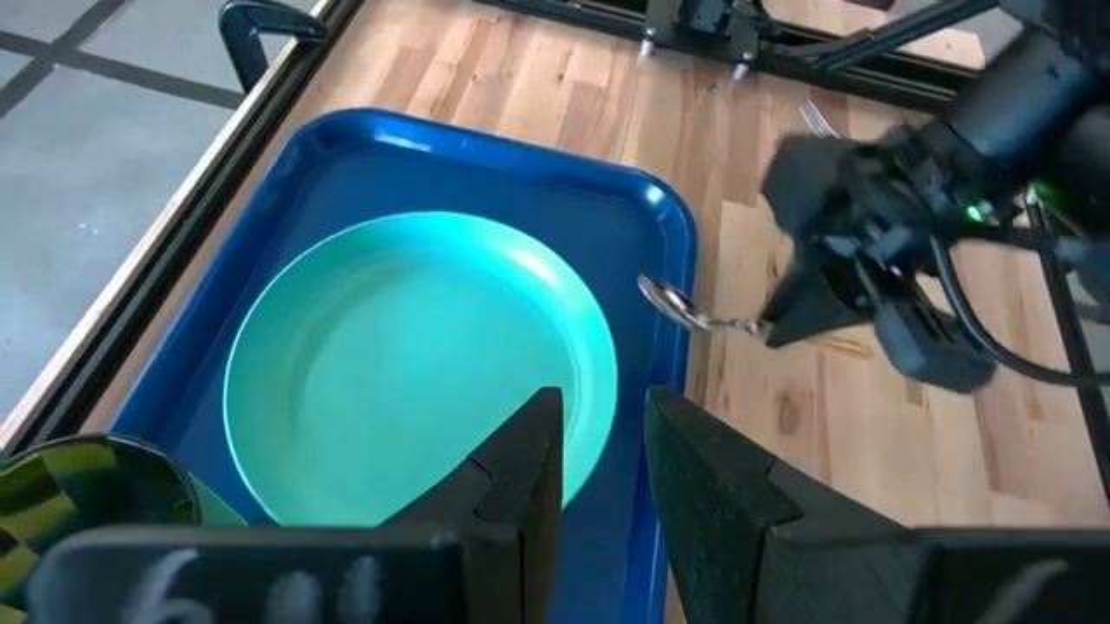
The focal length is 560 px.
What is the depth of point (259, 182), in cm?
44.8
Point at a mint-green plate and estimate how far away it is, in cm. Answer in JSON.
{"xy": [429, 318], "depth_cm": 42.2}
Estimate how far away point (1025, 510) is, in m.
0.415
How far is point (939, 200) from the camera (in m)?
0.263
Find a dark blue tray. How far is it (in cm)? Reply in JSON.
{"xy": [372, 163], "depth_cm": 49.9}
